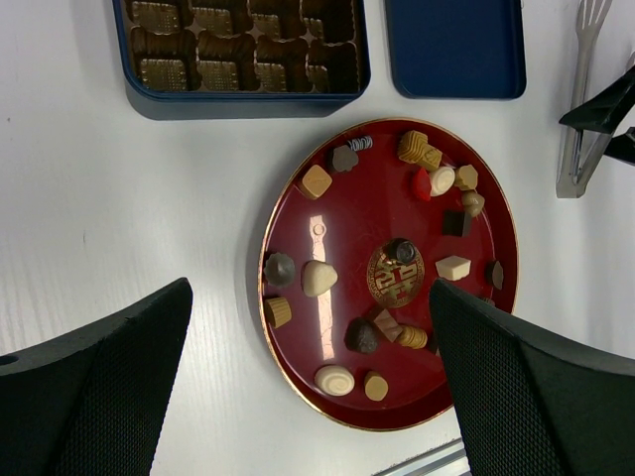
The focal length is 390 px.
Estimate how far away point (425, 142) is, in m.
0.376
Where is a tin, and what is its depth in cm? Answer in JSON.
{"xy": [248, 101], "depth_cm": 28.2}
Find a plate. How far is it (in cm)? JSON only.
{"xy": [347, 218], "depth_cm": 37.2}
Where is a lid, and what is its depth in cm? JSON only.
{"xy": [457, 50], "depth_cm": 42.5}
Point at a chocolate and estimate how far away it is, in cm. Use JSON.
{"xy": [320, 279], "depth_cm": 34.5}
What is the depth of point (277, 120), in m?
0.344
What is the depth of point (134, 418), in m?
0.101
